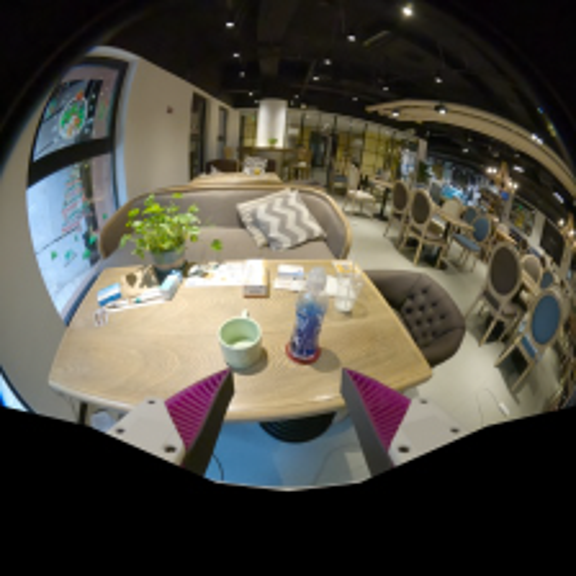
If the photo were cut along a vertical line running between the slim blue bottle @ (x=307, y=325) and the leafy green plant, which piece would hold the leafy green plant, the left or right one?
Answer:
left
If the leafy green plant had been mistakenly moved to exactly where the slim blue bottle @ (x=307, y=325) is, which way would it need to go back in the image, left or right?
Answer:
left
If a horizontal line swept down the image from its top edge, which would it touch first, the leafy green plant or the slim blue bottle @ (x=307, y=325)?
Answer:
the leafy green plant
